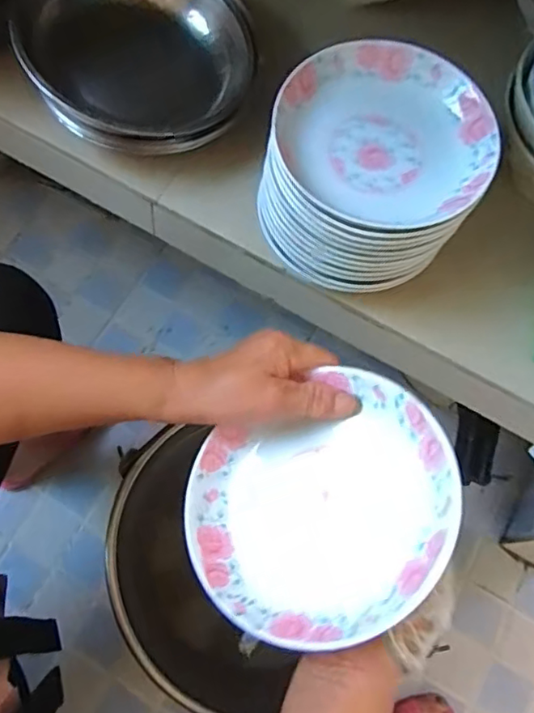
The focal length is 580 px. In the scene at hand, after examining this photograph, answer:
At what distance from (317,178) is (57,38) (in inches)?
13.20

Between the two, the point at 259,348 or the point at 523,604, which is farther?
the point at 523,604

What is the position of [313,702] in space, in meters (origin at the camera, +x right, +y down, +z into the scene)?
(0.027, 0.208, 0.339)

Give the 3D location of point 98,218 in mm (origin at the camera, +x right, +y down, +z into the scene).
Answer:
(-296, -237, 991)

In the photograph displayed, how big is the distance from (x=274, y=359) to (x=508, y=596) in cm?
68.3

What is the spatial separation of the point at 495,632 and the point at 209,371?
2.270ft

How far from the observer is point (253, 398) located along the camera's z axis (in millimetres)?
378

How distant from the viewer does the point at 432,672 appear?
31.83 inches

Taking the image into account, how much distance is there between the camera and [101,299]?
3.116 ft

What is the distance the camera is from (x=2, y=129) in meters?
0.610

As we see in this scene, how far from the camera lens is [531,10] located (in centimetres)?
64.5

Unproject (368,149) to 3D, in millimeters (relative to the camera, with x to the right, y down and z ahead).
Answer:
(79, -166, 498)

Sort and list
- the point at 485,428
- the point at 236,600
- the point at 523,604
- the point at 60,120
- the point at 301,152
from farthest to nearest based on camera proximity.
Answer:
1. the point at 523,604
2. the point at 485,428
3. the point at 60,120
4. the point at 301,152
5. the point at 236,600

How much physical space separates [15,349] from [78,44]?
39.1 centimetres

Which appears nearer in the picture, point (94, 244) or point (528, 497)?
point (528, 497)

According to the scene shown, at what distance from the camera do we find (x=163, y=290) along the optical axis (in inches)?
38.07

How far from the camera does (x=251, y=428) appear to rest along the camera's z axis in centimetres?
40.9

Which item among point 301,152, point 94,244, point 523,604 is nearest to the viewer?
point 301,152

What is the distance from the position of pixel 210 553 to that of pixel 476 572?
24.46 inches

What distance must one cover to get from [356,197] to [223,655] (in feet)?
1.834

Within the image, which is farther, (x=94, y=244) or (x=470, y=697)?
(x=94, y=244)

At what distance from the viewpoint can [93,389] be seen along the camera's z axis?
1.220ft

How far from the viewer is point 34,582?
0.771 m
